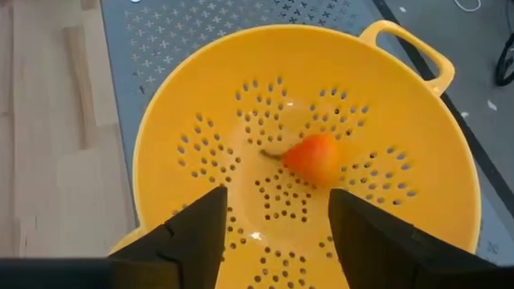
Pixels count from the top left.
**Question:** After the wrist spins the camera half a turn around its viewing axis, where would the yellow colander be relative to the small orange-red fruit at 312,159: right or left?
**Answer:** Right

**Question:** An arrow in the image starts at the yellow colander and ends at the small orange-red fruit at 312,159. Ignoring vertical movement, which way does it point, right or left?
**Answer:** Right

